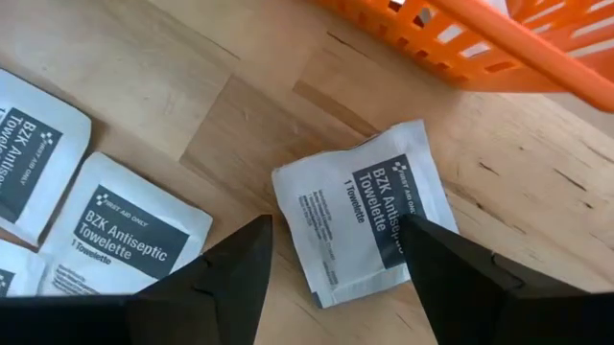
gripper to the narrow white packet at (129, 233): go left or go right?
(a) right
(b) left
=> b
